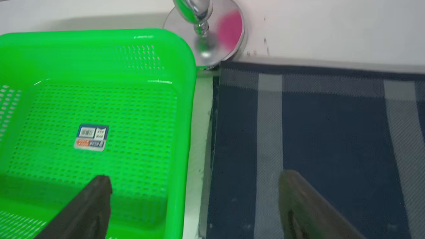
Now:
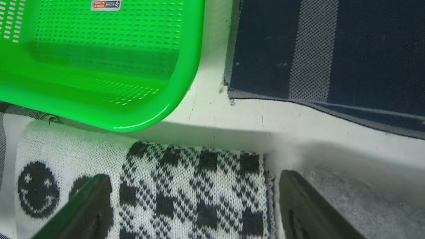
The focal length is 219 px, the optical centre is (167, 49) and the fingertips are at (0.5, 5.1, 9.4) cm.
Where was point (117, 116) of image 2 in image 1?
out of view
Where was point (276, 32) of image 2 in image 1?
[240, 194]
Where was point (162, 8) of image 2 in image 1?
[143, 153]
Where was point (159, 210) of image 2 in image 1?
out of view
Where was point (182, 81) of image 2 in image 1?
out of view
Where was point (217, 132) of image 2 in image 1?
out of view
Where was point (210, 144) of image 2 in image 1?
out of view
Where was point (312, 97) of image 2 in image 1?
out of view
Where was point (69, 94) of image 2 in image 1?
out of view
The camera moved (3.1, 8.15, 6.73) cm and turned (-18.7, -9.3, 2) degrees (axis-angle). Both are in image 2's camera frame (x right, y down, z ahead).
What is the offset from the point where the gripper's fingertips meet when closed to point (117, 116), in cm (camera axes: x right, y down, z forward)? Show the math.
In image 1: out of view, so can't triangulate
Depth ≈ 17.2 cm
Right of the camera ≈ -3.9 cm
Down from the camera ≈ 4.9 cm
From the fingertips = (right, down, depth) - fingertips = (-3.9, 4.9, 17.2) - (0.5, 5.1, 9.4) = (-4.4, -0.2, 7.8) cm
Between the fingers? no
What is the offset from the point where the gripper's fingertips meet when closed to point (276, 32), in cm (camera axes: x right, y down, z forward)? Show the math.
In image 1: (240, 194)
Lens distortion: small, but non-square pixels can throw off triangulation
Depth ≈ 20.1 cm
Right of the camera = (x - centre x) * depth / focal length = (276 - 167) * 20.1 / 219 = 10.0 cm
Down from the camera = (y - centre y) * depth / focal length = (32 - 49) * 20.1 / 219 = -1.6 cm
From the fingertips = (right, down, depth) - fingertips = (10.0, -1.6, 20.1) - (0.5, 5.1, 9.4) = (9.5, -6.7, 10.7) cm
Between the fingers? no
